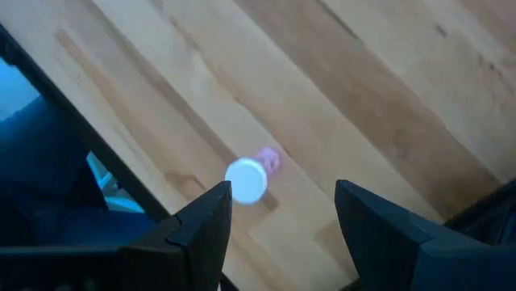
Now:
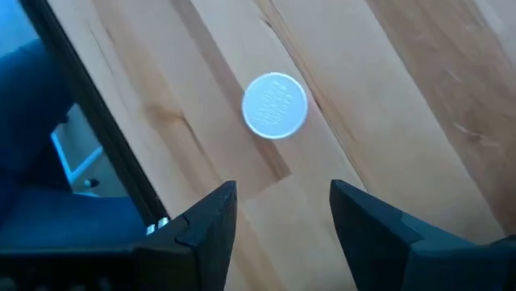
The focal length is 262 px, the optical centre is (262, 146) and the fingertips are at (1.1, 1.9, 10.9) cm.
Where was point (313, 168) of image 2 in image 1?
[294, 197]
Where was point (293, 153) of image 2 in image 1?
[278, 189]
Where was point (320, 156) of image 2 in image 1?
[297, 188]
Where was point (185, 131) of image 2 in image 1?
[197, 187]
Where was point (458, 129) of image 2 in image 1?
[391, 151]
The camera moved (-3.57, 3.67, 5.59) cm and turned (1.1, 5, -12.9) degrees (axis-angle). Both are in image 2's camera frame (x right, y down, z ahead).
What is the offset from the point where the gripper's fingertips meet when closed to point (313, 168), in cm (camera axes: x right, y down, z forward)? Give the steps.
Same point in image 1: (294, 197)
Lens distortion: small
With the camera's turn undone = (294, 197) rotated by (-1.1, -5, 12.9) degrees = (259, 205)
Disparity in x = 259 - 313 = -54 px
Pixels from centre = 259 - 262 = -3 px
Depth = (focal length · move right - pixels from centre · move ahead) / disparity = (262 · (-3.57) - (-3) · 5.59) / (-54) = (-935.34 - (-16.77)) / (-54) = -918.57 / (-54) = 17.0 cm
Right of the camera = (x - centre x) · depth / focal length = (313 - 262) · 17.0 / 262 = 3.3 cm
Down from the camera = (y - centre y) · depth / focal length = (168 - 146) · 17.0 / 262 = 1.4 cm
From the fingertips = (right, down, depth) - fingertips = (3.3, 1.4, 17.0) - (1.1, 1.9, 10.9) = (2.2, -0.5, 6.1) cm
Between the fingers? no
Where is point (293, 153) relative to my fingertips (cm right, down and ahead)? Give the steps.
Same point in image 1: (278, 189)
Lens distortion: small
With the camera's turn undone = (278, 189) rotated by (-1.1, -5, 12.9) degrees = (245, 194)
Disparity in x = 245 - 293 = -48 px
Pixels from centre = 245 - 262 = -17 px
Depth = (focal length · move right - pixels from centre · move ahead) / disparity = (262 · (-3.57) - (-17) · 5.59) / (-48) = (-935.34 - (-95.03)) / (-48) = -840.31 / (-48) = 17.5 cm
Right of the camera = (x - centre x) · depth / focal length = (293 - 262) · 17.5 / 262 = 2.1 cm
Down from the camera = (y - centre y) · depth / focal length = (153 - 146) · 17.5 / 262 = 0.5 cm
From the fingertips = (right, down, depth) - fingertips = (2.1, 0.5, 17.5) - (1.1, 1.9, 10.9) = (1.0, -1.4, 6.6) cm
Between the fingers? no
